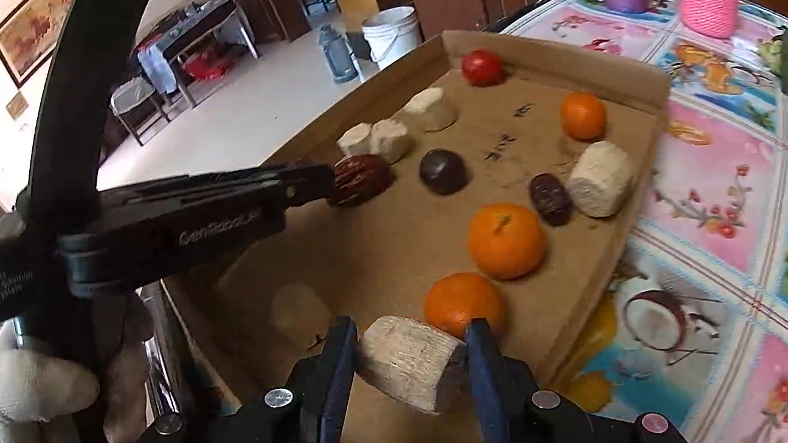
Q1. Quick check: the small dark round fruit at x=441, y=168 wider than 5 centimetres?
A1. No.

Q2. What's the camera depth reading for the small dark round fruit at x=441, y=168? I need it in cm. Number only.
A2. 20.8

